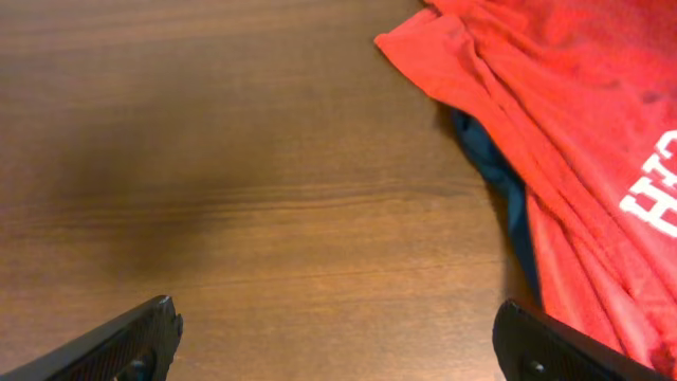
### Assuming the fingertips can cover 600mm in a straight line, is the navy cloth at (480, 149) too far for them to reach?
[A] No
[B] Yes
[A]

### To put the orange-red cloth at (555, 68) at the navy cloth at (480, 149), which way in the frame must it move? Choose up or down.
[A] down
[B] up
[A]

### Should the robot shift its gripper right or left to make more space between the gripper and the orange-red cloth at (555, 68)?
[A] right
[B] left
[B]

